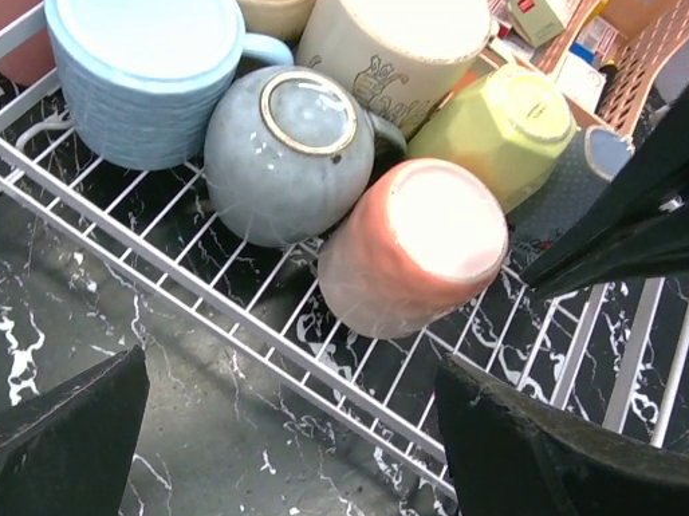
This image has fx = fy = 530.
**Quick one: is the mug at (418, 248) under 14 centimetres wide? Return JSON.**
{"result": true}

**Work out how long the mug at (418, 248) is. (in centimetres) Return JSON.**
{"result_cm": 11.4}

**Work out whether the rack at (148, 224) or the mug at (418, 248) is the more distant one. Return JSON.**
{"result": "rack"}

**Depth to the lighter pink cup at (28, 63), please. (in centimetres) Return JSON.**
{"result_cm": 34.9}

